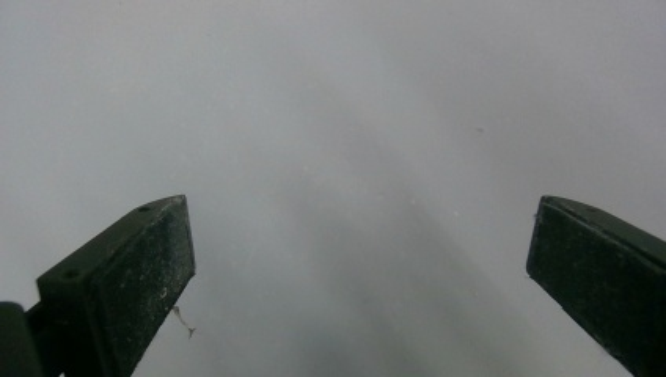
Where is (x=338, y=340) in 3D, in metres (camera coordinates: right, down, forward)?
(0.003, 0.057, 0.128)

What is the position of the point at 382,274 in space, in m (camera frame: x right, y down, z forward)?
(0.020, 0.033, 0.132)

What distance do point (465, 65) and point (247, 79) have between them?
0.307 feet

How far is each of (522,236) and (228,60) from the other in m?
0.141

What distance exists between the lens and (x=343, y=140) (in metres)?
0.140

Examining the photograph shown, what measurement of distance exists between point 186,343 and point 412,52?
14.9cm

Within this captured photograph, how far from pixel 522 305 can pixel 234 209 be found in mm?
117

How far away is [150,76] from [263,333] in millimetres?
118

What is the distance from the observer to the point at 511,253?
0.432ft

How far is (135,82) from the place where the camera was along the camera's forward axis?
0.146 meters

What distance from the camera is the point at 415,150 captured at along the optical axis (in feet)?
0.455

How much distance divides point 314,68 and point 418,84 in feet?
0.146

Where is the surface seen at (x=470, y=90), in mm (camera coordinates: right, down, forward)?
(59, -42, 143)

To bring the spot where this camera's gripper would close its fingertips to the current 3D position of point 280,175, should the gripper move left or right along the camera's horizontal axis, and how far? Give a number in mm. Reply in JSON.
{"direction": "left", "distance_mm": 30}

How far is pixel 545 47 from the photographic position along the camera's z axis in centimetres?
14.5

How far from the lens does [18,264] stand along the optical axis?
135 millimetres

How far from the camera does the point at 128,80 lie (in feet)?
0.481

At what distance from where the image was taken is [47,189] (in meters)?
0.140

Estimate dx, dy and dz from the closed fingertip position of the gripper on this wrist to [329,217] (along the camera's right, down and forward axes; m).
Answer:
(-0.010, 0.003, 0.023)

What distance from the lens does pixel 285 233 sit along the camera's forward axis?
0.443 feet

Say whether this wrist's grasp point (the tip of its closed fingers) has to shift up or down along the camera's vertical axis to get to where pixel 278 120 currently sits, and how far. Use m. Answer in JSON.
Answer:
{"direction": "up", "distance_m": 0.037}

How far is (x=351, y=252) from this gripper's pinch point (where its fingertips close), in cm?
2.7
